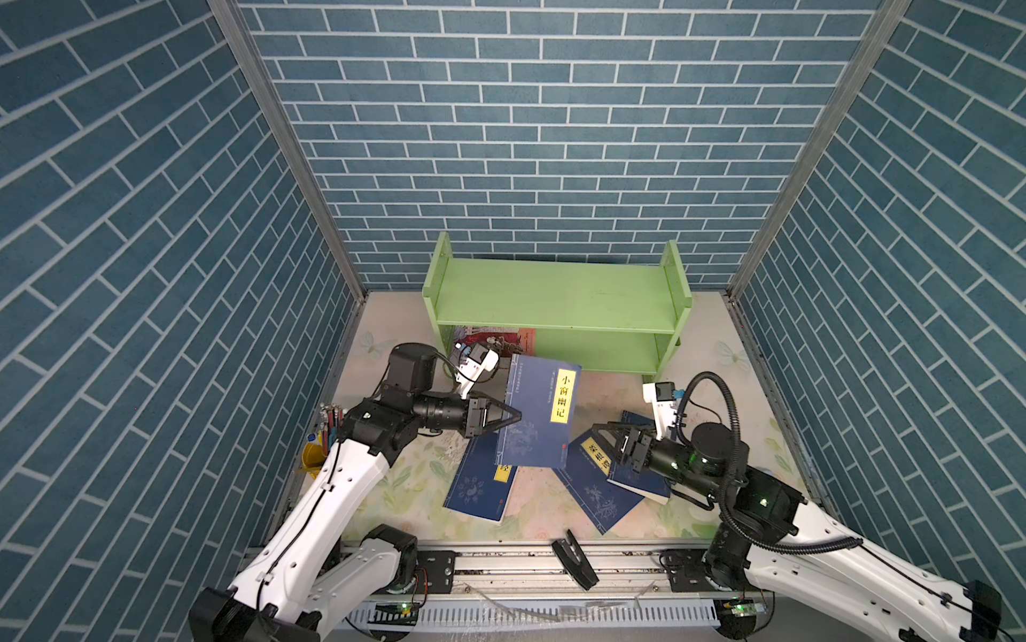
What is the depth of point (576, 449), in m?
0.907
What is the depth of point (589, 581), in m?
0.722
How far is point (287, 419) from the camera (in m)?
0.919
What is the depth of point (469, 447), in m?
0.914
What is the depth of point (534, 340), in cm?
95.5
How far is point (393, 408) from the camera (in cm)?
56.5
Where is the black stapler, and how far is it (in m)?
(571, 555), 0.760 m
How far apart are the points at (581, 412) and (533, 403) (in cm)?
31.4
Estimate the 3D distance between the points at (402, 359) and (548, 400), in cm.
26.3
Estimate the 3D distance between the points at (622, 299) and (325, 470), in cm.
62.1
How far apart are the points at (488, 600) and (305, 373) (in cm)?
68.2
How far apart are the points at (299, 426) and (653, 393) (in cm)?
84.8
